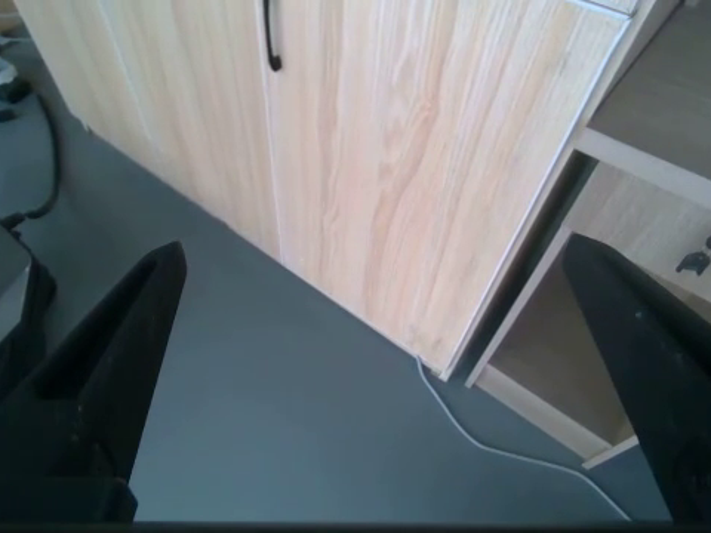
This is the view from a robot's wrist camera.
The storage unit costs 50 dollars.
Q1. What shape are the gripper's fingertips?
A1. Tapered and pointed

Q2. The cabinet @ (402, 148) — depth? In m, please. Answer in JSON.
A2. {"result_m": 0.677}

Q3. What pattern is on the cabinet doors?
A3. They have a pale, streaky wood grain pattern.

Q4. Less than 0.5 m between the lens and the spot at (211, 400)? Answer in JSON.
A4. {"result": false}

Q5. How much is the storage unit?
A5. 50 dollars

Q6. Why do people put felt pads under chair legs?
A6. Felt pads help keep the chair from scratching the floor.

Q7. Which one's nearer, the spot at (428, 119) or the spot at (514, 505)? Answer in JSON.
A7. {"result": "spot at (428, 119)"}

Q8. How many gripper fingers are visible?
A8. Two fingers

Q9. From the cabinet @ (402, 148), how far is the spot at (310, 79)? In m, please. Answer in JSON.
A9. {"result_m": 0.164}

